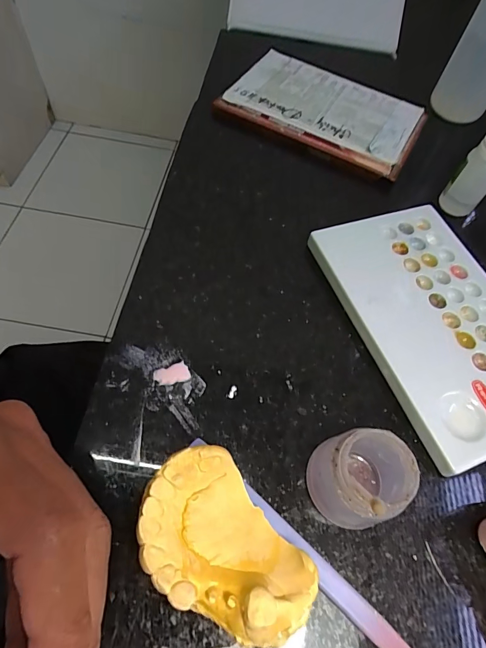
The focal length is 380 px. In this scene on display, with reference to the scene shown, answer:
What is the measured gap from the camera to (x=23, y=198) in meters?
1.320

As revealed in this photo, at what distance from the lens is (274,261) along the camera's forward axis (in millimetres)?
244

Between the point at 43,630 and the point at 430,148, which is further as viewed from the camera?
the point at 430,148

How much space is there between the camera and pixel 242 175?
275 mm

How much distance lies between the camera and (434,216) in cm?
25.7

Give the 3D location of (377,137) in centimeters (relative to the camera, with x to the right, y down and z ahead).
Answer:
(10.2, -14.1, 28.8)

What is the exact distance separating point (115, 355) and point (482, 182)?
25.5 cm

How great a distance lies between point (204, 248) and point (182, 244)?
14mm

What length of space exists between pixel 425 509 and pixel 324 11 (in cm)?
69.2

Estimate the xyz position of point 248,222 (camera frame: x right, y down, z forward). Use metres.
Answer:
(0.003, -0.068, 0.254)

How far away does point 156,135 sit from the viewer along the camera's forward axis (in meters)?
1.484

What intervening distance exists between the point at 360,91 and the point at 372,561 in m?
0.337

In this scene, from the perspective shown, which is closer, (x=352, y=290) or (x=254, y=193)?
(x=352, y=290)

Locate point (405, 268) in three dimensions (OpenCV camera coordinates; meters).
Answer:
(0.101, -0.034, 0.236)

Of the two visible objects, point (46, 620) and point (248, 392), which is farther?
point (248, 392)

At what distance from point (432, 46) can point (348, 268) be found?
422 mm

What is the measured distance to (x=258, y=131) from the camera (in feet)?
0.999

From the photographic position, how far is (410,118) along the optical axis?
0.998ft

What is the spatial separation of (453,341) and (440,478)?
0.074 metres

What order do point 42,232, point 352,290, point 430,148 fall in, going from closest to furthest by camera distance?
point 352,290 → point 430,148 → point 42,232

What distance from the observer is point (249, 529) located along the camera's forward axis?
157 millimetres

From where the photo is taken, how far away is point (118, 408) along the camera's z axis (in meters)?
0.190

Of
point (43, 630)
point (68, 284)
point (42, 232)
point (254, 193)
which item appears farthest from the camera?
point (68, 284)
